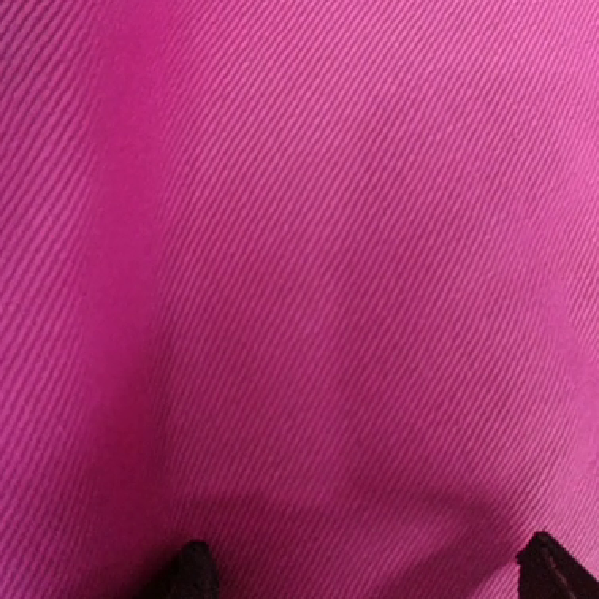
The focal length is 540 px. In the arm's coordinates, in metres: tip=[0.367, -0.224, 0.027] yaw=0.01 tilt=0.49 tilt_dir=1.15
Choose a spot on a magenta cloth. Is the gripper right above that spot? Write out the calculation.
Magenta cloth: at (351, 243)
Going straight down, the gripper lands at: (368, 562)
Offset right in the image ≈ -0.001 m
Offset up in the image ≈ 0.060 m
Image right, in the arm's axes = (cos(yaw), sin(yaw)) = (cos(0.01), sin(0.01)) = (1.000, 0.010)
Image up, in the arm's axes = (-sin(yaw), cos(yaw)) = (-0.010, 1.000)
Move = offset right × image right + offset up × image up = -0.001 × (1.000, 0.010) + 0.060 × (-0.010, 1.000) = (-0.002, 0.060) m
Goal = tip + move = (0.367, -0.224) + (-0.002, 0.060) = (0.365, -0.164) m
Distance to move = √((-0.002)² + 0.060²) = 0.060 m
Lined up (within 0.02 m)? 0.060 ≥ 0.02, so no
